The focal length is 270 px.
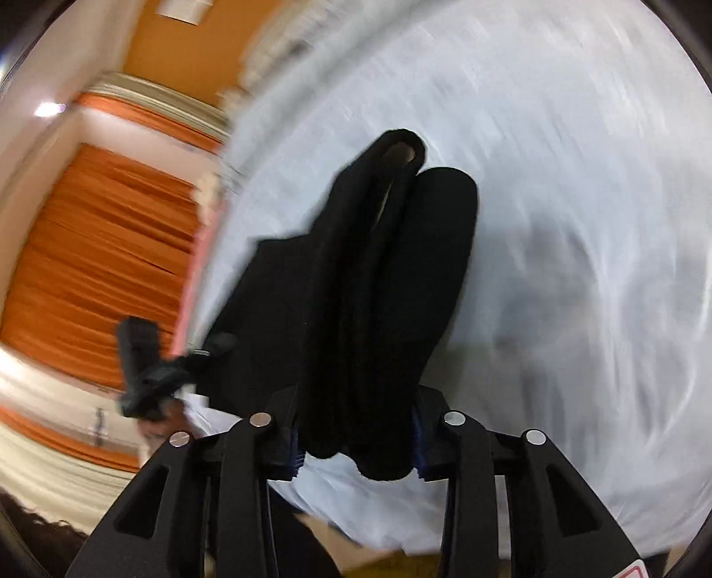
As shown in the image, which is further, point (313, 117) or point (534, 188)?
point (313, 117)

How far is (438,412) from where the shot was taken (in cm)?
8.3

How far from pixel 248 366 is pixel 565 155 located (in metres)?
0.35

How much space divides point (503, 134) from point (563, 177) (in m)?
0.08

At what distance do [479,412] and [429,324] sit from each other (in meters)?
0.09

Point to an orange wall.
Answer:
[200, 40]

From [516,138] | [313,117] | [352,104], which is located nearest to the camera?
[516,138]

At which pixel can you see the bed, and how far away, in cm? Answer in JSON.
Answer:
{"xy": [578, 177], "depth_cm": 12.6}

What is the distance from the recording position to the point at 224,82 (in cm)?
158.2

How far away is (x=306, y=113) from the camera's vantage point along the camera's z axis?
77.3 cm

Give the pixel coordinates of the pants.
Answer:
(382, 289)

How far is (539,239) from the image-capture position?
14.4cm

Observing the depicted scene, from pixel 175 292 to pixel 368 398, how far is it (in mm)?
2552

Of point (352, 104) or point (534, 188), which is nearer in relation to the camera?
point (534, 188)

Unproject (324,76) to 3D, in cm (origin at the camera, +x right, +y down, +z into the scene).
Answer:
(-11.3, -76.2, 71.2)

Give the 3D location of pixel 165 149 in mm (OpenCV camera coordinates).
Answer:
(-1700, -1335, 1734)

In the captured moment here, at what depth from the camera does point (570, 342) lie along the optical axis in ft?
0.38

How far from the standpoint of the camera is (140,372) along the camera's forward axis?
23.5 cm

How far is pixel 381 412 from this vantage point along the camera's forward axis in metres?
0.09

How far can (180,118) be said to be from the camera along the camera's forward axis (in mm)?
1523
